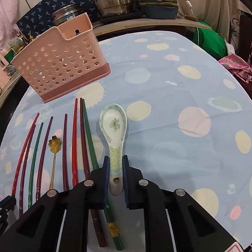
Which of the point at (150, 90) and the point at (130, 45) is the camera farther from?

The point at (130, 45)

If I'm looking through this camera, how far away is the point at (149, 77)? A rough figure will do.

202 mm

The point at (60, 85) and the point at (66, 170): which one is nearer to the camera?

The point at (66, 170)

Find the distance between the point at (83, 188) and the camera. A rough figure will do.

67 mm

